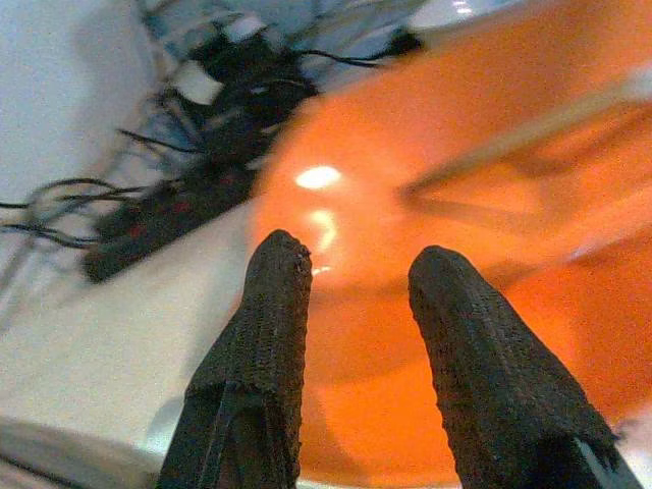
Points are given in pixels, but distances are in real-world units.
straight-line distance the point at (191, 404) to the point at (484, 455) ... 4.5cm
the point at (228, 49) z-depth ... 50.9cm
range the point at (440, 250) to the point at (171, 255) ... 33.0cm
the point at (32, 246) depth value ... 44.4cm
the point at (83, 320) camera distance ... 35.8cm
